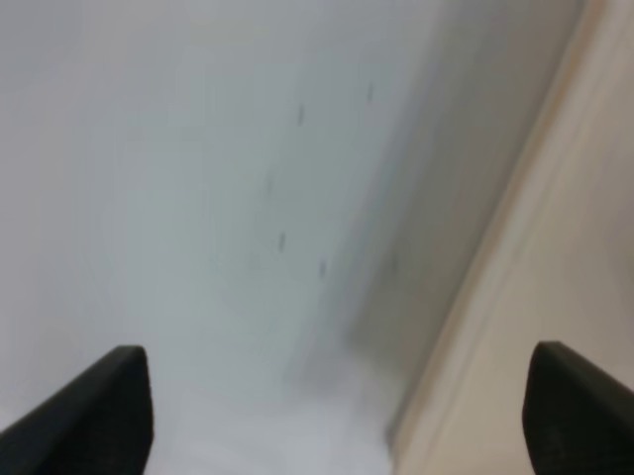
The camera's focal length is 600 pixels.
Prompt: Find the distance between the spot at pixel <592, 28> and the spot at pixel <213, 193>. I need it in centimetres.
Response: 17.1 cm

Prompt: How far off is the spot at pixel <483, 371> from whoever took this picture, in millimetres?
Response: 274 mm

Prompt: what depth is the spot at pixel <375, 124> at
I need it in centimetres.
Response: 26.1 cm

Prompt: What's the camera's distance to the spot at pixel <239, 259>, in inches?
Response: 10.9 in

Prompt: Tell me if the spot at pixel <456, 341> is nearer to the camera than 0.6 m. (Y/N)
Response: Y

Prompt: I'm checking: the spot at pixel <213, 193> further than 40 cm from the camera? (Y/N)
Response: N

